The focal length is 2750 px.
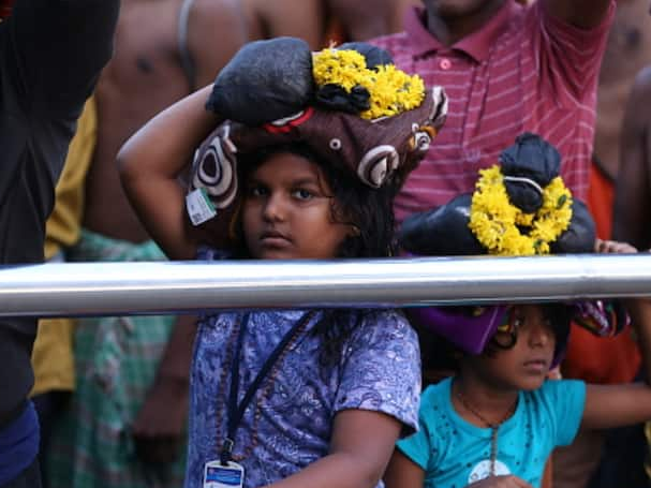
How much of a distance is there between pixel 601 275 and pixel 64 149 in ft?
3.93

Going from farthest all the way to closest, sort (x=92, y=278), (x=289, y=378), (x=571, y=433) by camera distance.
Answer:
(x=571, y=433)
(x=289, y=378)
(x=92, y=278)

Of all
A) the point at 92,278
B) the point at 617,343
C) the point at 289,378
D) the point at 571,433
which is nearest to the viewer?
the point at 92,278

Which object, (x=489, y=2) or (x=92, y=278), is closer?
(x=92, y=278)

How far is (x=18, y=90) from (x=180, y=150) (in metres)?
0.48

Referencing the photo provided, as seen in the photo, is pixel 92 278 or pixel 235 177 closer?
pixel 92 278

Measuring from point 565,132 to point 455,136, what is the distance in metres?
0.26

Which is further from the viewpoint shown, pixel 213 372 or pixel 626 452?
pixel 626 452

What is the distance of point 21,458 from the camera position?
4.44 metres

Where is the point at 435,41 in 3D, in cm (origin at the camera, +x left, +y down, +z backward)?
(-25, -45, -616)

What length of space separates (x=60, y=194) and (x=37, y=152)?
3354 millimetres

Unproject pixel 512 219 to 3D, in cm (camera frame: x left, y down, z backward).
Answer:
(-33, -4, -487)

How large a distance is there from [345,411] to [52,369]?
362 centimetres

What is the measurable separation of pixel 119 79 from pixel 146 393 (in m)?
0.94

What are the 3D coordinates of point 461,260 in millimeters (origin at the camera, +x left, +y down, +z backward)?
(-176, 21, -3558)

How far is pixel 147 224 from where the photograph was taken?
4826 mm

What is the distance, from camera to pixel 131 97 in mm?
7847

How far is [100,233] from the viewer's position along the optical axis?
787 centimetres

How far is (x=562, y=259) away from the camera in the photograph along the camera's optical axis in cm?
362

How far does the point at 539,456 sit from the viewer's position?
5274 millimetres

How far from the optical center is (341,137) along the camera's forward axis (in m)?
4.27

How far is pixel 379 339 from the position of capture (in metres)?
4.22

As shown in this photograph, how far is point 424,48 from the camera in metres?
6.15
